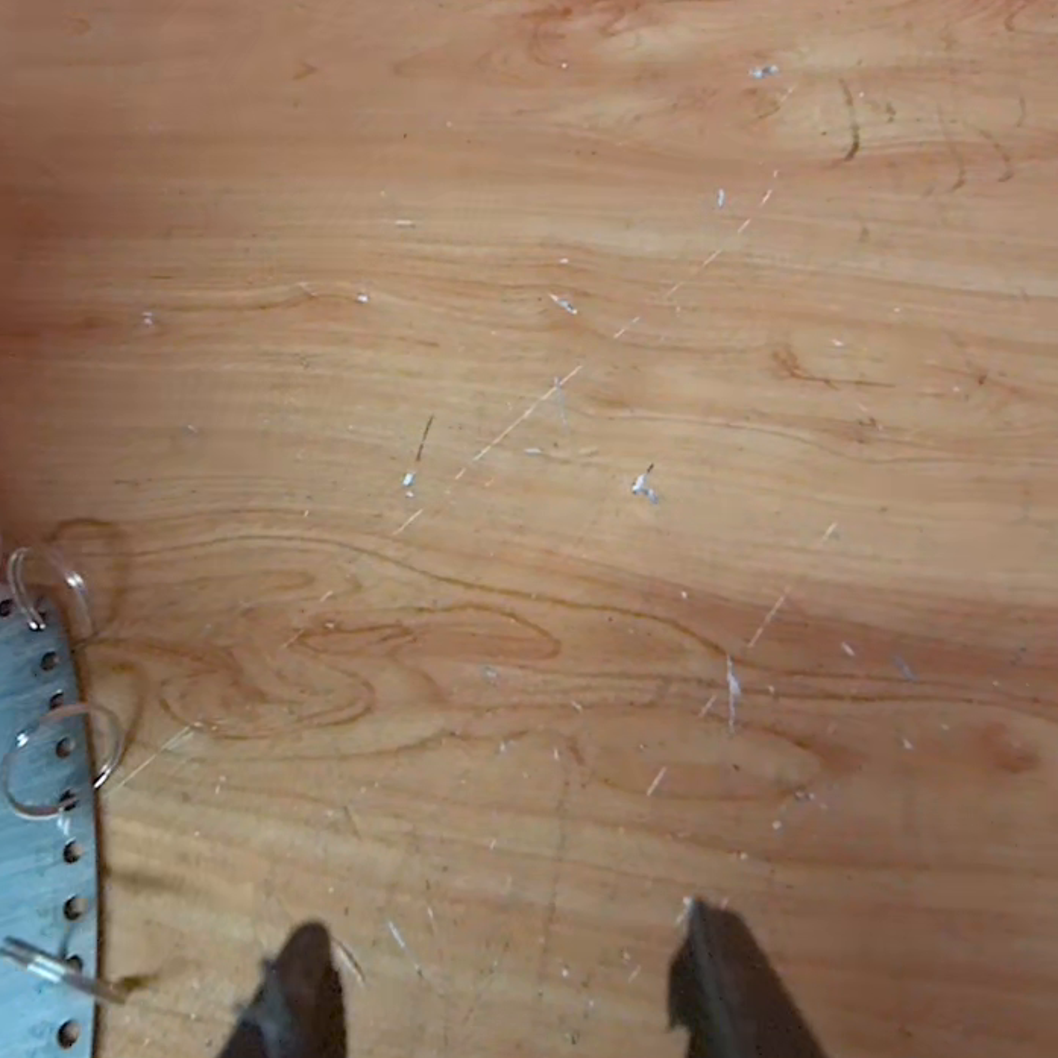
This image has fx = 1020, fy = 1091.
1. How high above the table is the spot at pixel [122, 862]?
around 0.0 cm
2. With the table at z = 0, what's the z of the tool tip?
around 8.7 cm
